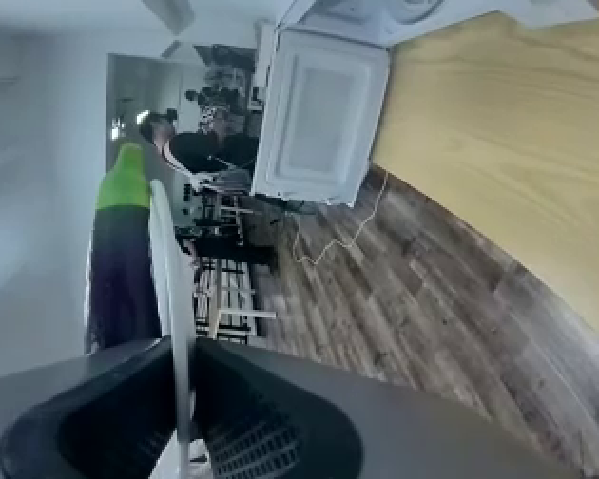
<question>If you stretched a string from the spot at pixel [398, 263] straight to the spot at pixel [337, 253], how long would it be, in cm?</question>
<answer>~74.7 cm</answer>
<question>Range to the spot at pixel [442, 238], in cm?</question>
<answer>~141.1 cm</answer>
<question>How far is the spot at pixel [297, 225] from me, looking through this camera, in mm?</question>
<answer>~3369 mm</answer>
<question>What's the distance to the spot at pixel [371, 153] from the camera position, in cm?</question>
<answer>~67.6 cm</answer>
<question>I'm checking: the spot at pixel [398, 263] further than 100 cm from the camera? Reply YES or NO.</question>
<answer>YES</answer>
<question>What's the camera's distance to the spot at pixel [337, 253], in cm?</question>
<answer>~241.3 cm</answer>
